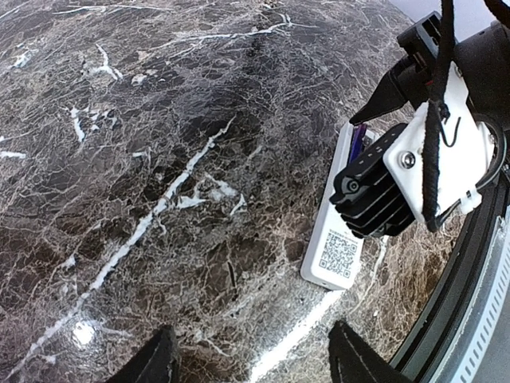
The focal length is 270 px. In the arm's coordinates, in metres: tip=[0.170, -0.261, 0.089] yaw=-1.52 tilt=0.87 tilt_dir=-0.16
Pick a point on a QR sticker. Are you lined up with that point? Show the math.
QR sticker: at (337, 259)
Spot straight below the gripper: (224, 325)
Offset right in the picture ≈ 0.073 m
Offset up in the picture ≈ 0.041 m
Picture right, in the arm's axes = (cos(yaw), sin(yaw)) = (cos(-1.52), sin(-1.52)) = (0.051, -0.999)
Picture up, in the arm's axes = (-sin(yaw), cos(yaw)) = (0.999, 0.051)
Move = offset right * picture right + offset up * picture up = 0.073 * (0.051, -0.999) + 0.041 * (0.999, 0.051) = (0.045, -0.071) m
Goal = tip + move = (0.170, -0.261) + (0.045, -0.071) = (0.215, -0.332) m
Length of the move = sqrt(0.045^2 + (-0.071)^2) = 0.084 m
Lined up (within 0.02 m)? 0.084 >= 0.02, so no
